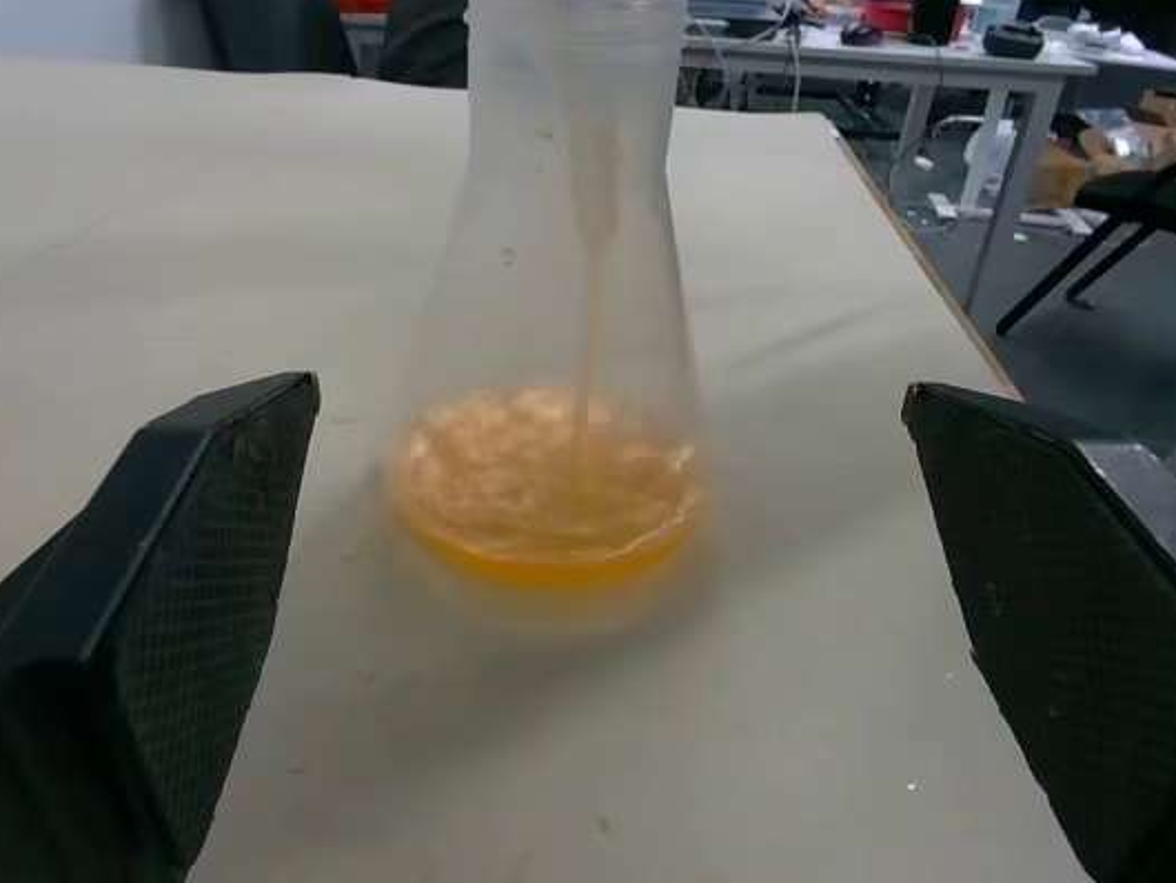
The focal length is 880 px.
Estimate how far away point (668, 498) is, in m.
0.231
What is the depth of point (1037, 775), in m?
0.077
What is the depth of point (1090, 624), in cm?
6.9
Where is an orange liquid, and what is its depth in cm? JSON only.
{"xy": [520, 506], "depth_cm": 21.8}
